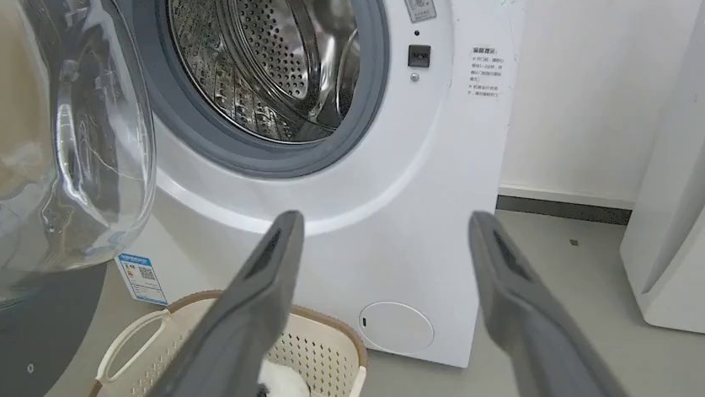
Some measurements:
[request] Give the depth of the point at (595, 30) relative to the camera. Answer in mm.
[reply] 759 millimeters
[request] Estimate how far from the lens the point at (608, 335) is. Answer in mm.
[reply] 686 millimeters
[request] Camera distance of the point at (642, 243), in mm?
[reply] 722 millimeters
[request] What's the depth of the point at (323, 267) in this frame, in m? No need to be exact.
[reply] 0.59 meters
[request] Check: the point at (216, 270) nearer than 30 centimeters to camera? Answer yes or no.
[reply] No
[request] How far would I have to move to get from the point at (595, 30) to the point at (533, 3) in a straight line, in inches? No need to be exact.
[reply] 5 inches
